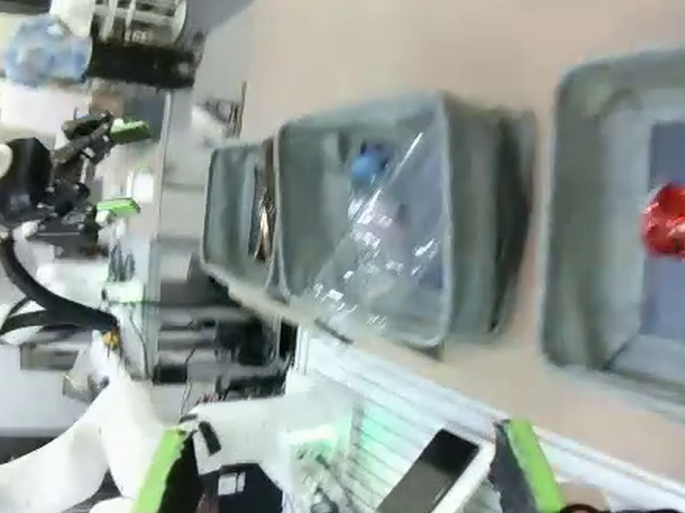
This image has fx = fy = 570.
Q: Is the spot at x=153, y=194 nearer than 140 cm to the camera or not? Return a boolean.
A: false
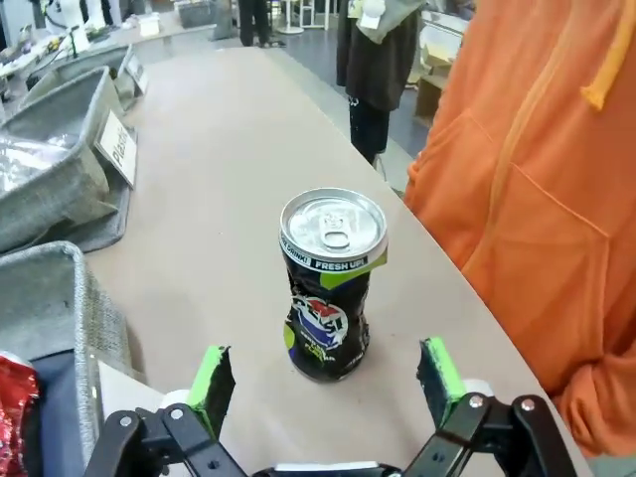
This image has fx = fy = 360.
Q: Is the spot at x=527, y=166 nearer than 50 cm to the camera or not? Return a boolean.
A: true
